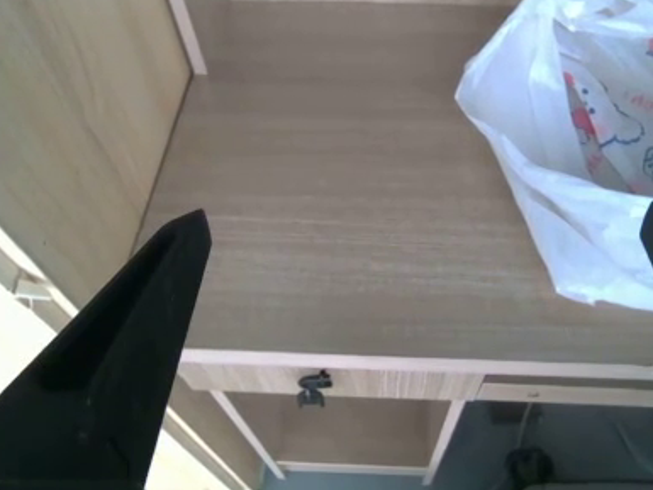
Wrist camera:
What's nearer the camera in this picture, the spot at [613, 270] or the bag at [626, 121]?
Answer: Pretty sure it's the spot at [613, 270].
How far is the bag at [626, 121] located from the spot at [328, 478] (m)?
Answer: They're about 0.812 meters apart.
Say how far the spot at [613, 270] is from the spot at [406, 373]. Give it in m.
Answer: Roughly 0.197 meters.
What's the distance from my viewpoint to the spot at [219, 153] (m)?
Answer: It's 0.580 meters away.
Given the spot at [280, 245] and the spot at [421, 75], return the one closer to the camera.
Answer: The spot at [280, 245] is closest.
How far back from the lens is the spot at [285, 275] (m)?
Answer: 0.494 meters, roughly.
I'd like the distance from the camera to the spot at [328, 478]. Give it in m.
Answer: 1.061 meters or so.
How far would I have to move to get from the spot at [219, 153] to the spot at [421, 75] in a straight line (m)?
Answer: Straight line: 0.241 meters.
